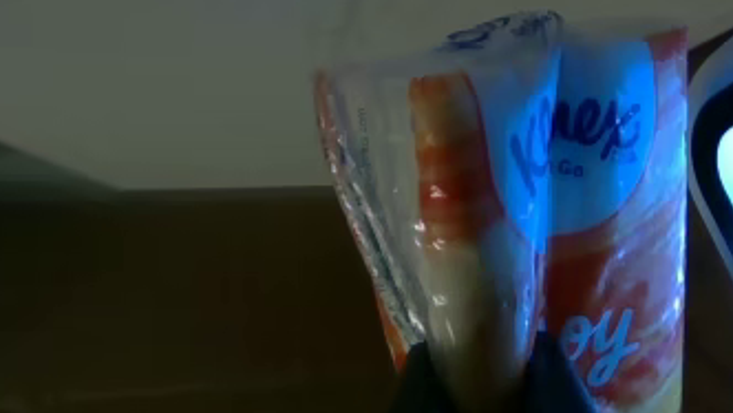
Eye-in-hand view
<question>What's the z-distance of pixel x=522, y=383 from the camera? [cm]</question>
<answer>8.0 cm</answer>
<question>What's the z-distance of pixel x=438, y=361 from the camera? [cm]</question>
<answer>8.5 cm</answer>
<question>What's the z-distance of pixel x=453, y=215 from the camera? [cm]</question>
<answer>8.2 cm</answer>
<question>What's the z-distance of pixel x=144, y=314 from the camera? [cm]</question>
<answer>87.4 cm</answer>
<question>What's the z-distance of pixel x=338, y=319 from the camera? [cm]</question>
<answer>88.8 cm</answer>
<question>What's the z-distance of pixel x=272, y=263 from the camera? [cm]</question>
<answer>89.1 cm</answer>
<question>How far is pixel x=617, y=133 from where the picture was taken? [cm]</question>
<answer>9.2 cm</answer>
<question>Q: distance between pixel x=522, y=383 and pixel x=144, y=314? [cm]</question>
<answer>84.4 cm</answer>
